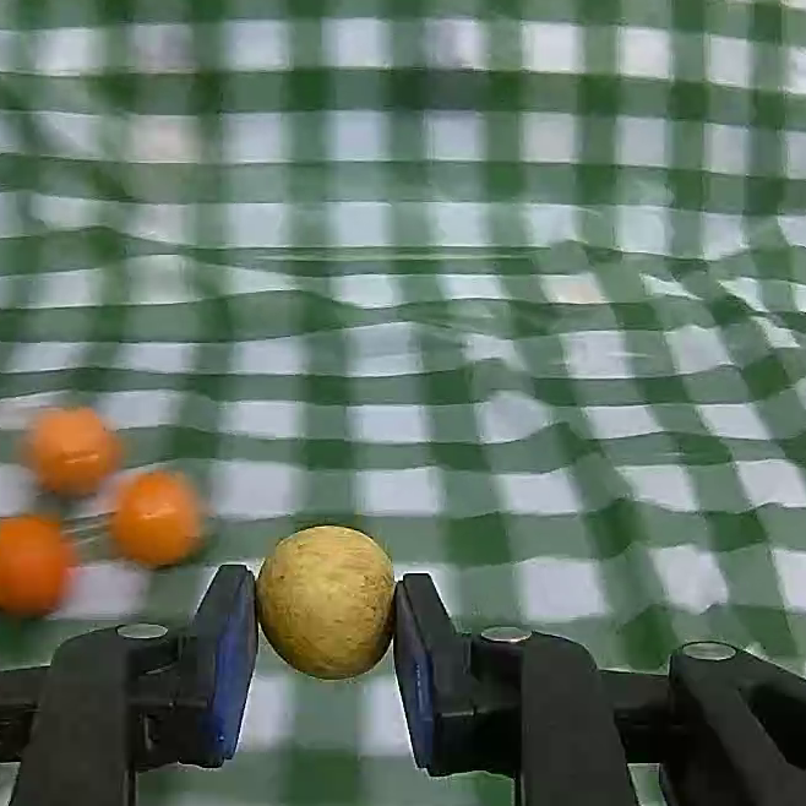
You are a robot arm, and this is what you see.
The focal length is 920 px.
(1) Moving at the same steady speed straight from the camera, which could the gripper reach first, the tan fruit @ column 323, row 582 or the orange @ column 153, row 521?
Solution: the tan fruit
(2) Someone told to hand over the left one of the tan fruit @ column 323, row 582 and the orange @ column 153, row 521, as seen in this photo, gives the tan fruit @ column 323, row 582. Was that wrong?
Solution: yes
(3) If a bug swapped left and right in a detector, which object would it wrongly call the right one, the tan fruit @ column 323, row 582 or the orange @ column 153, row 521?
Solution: the orange
